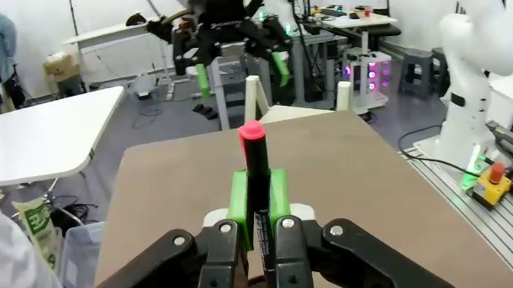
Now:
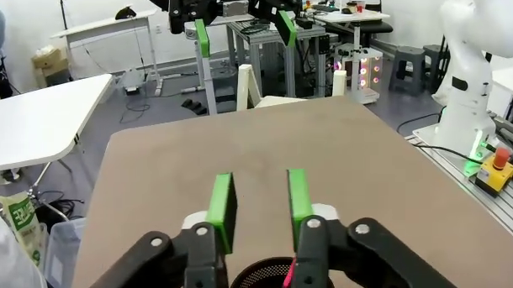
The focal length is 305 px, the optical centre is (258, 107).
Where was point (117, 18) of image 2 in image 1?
[127, 24]
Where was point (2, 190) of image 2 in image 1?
[16, 195]
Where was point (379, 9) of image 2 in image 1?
[387, 13]
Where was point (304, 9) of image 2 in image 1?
[312, 14]
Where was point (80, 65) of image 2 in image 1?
[91, 69]
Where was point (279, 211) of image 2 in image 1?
hidden
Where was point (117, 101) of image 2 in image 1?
[129, 105]
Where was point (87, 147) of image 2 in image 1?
[101, 155]
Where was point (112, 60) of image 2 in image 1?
[123, 64]
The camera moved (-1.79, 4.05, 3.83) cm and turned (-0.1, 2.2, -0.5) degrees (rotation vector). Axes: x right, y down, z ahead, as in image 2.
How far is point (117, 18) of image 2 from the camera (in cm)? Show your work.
Match in image 1: (127, 24)
Lens distortion: too large to triangulate
Estimated depth ≈ 303.1 cm
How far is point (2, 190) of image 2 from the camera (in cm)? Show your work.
Match in image 1: (16, 195)
Lens distortion: too large to triangulate
Estimated depth ≈ 181.7 cm
